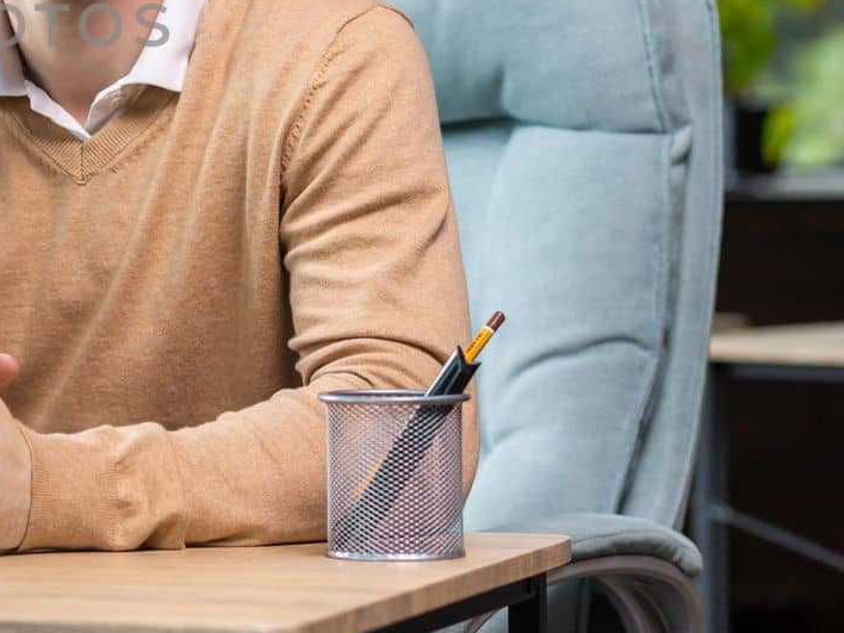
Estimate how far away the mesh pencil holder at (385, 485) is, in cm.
284.9
